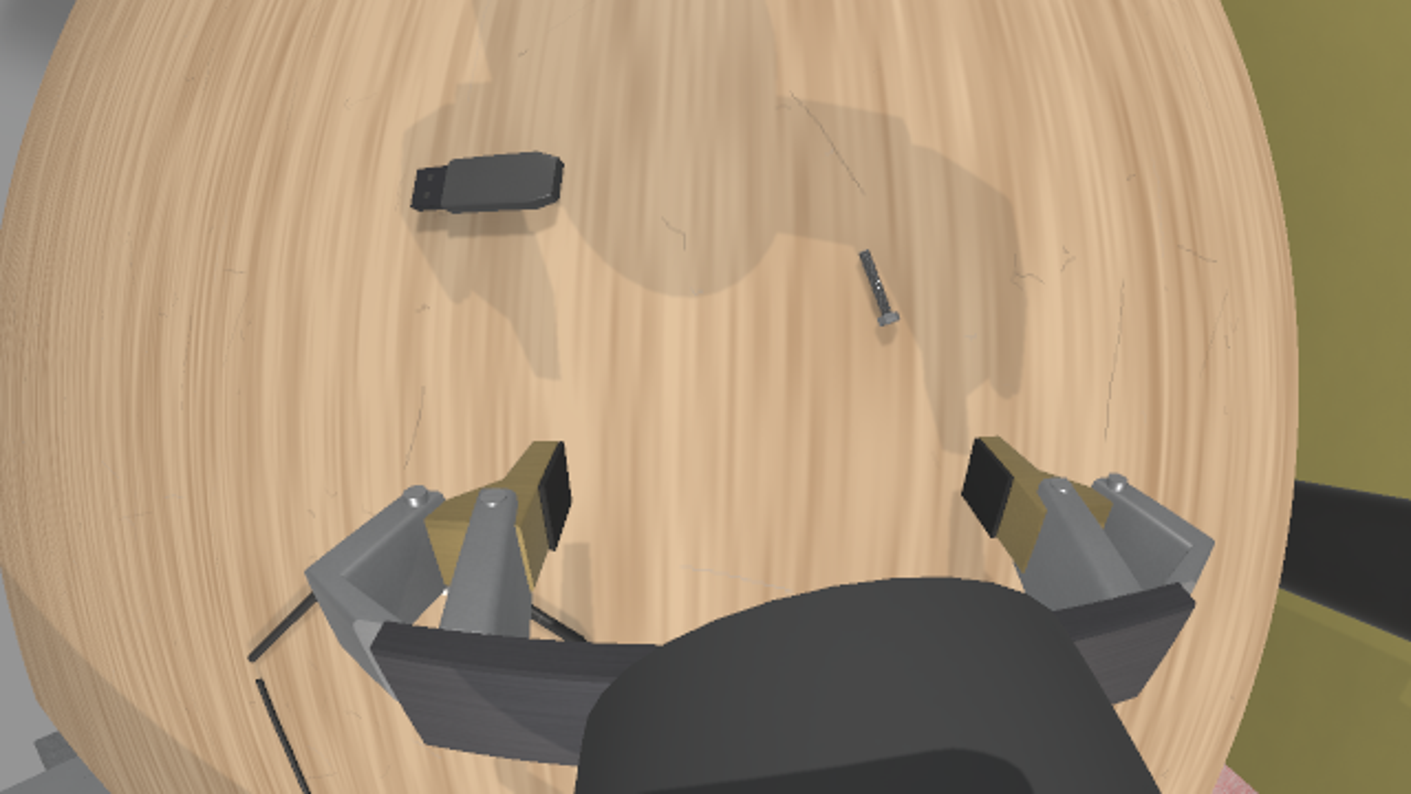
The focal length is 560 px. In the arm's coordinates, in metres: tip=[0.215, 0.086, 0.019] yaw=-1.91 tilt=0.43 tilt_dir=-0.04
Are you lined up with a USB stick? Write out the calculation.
USB stick: at (490, 184)
Where the gripper would land: (777, 463)
Offset right in the image ≈ -0.073 m
Offset up in the image ≈ 0.072 m
Image right, in the arm's axes = (cos(yaw), sin(yaw)) = (cos(-1.91), sin(-1.91)) = (-0.333, -0.943)
Image up, in the arm's axes = (-sin(yaw), cos(yaw)) = (0.943, -0.333)
Move = offset right × image right + offset up × image up = -0.073 × (-0.333, -0.943) + 0.072 × (0.943, -0.333) = (0.092, 0.045) m
Goal = tip + move = (0.215, 0.086) + (0.092, 0.045) = (0.307, 0.131) m
Distance to move = √(0.092² + 0.045²) = 0.102 m
Lined up (within 0.02 m)? 0.102 ≥ 0.02, so no
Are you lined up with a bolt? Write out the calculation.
Bolt: at (878, 290)
Where the gripper would land: (777, 463)
Offset right in the image ≈ 0.024 m
Offset up in the image ≈ 0.040 m
Image right, in the arm's axes = (cos(yaw), sin(yaw)) = (cos(-1.91), sin(-1.91)) = (-0.333, -0.943)
Image up, in the arm's axes = (-sin(yaw), cos(yaw)) = (0.943, -0.333)
Move = offset right × image right + offset up × image up = 0.024 × (-0.333, -0.943) + 0.040 × (0.943, -0.333) = (0.030, -0.036) m
Goal = tip + move = (0.215, 0.086) + (0.030, -0.036) = (0.245, 0.050) m
Distance to move = √(0.030² + (-0.036)²) = 0.047 m
Lined up (within 0.02 m)? 0.047 ≥ 0.02, so no
